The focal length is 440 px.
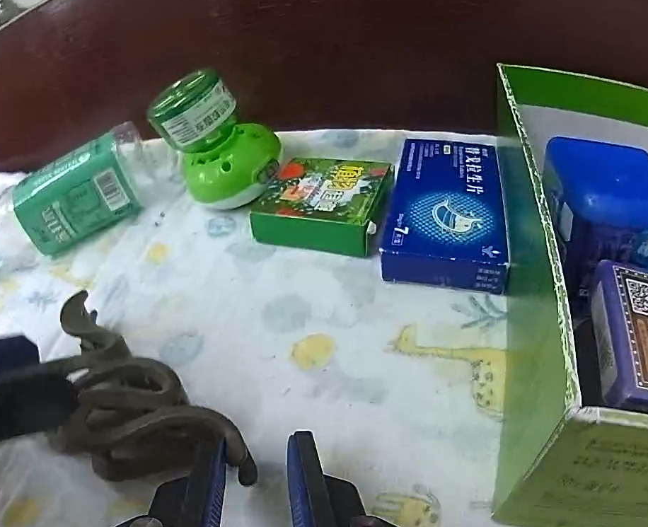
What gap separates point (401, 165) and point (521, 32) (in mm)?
110

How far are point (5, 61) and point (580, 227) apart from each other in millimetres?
409

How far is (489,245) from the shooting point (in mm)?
174

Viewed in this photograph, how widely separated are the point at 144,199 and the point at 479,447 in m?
0.237

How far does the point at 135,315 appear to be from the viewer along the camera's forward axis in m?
0.196

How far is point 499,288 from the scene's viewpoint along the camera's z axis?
0.173 metres

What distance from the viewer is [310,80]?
25.5 cm

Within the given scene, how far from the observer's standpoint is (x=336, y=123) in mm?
271

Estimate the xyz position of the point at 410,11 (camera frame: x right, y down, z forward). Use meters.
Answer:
(0.052, -0.142, 0.214)

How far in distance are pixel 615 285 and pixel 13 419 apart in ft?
0.604

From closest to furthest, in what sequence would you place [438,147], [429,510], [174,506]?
1. [174,506]
2. [429,510]
3. [438,147]

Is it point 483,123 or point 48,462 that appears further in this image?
point 483,123

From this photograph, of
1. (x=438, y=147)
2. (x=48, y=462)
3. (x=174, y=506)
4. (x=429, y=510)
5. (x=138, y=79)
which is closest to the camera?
(x=174, y=506)

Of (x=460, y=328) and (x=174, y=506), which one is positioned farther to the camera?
(x=460, y=328)

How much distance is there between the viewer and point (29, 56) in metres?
0.267

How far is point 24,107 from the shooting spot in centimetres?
29.9

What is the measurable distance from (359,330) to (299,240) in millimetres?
61

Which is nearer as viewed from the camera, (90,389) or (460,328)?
(90,389)

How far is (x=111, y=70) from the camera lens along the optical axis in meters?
0.269

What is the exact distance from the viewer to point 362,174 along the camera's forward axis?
0.225 metres

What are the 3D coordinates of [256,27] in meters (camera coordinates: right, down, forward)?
(-0.035, -0.145, 0.236)

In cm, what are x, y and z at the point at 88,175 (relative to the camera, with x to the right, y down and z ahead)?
(-13.9, -5.8, 23.5)

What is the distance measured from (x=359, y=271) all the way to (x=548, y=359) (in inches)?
4.62
